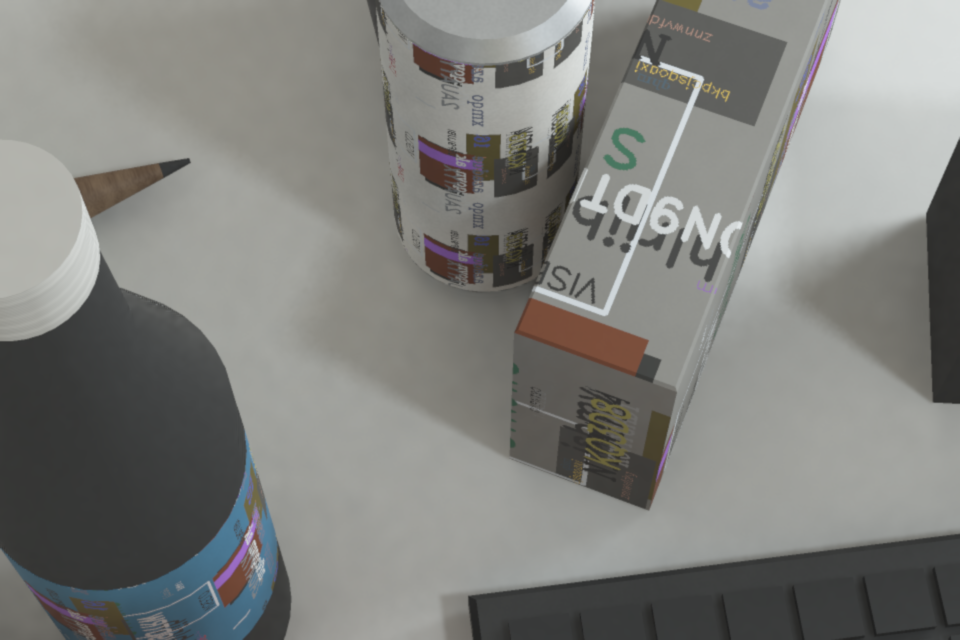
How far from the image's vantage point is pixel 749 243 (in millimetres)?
577

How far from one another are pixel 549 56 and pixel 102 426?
149 millimetres

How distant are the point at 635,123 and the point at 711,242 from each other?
38mm

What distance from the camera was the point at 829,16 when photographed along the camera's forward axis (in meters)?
0.561

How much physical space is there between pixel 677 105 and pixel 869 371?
0.374 feet

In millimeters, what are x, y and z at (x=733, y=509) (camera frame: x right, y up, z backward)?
(70, -53, -558)

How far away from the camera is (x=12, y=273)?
1.087 ft

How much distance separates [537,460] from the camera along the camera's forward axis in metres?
0.555

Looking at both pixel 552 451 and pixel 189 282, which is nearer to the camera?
pixel 552 451

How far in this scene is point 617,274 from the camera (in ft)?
1.602

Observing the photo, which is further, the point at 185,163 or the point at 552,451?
the point at 185,163

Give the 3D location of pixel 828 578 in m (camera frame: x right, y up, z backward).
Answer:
(0.093, -0.069, -0.535)

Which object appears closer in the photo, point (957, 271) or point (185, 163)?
point (957, 271)

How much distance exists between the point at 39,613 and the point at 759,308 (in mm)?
220

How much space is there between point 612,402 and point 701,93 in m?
0.082

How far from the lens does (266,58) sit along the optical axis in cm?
61.7

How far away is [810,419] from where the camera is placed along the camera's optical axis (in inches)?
22.38

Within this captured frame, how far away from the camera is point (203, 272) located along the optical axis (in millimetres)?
587

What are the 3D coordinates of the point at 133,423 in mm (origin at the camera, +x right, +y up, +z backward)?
(-67, -20, -388)

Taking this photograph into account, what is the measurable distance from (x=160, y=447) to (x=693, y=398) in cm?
21.4

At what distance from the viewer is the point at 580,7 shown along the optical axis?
47.0 centimetres
